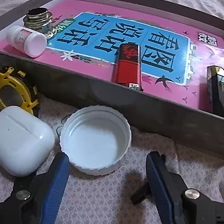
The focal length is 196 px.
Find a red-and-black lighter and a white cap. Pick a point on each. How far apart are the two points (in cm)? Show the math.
Red-and-black lighter: at (127, 66), depth ≈ 17.4 cm
White cap: at (95, 140), depth ≈ 14.0 cm
Difference in the image plane ≈ 6.6 cm
Depth difference = 17.4 - 14.0 = 3.4 cm
Straight-line distance = √(difference in the image plane² + depth difference²) = √(6.6² + 3.4²) = 7.4 cm
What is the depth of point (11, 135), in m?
0.123
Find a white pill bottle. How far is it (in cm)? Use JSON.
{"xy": [26, 40], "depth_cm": 17.8}
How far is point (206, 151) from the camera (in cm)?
14.2
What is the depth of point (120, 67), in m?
0.174
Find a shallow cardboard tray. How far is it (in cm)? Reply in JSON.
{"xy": [175, 117], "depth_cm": 12.9}
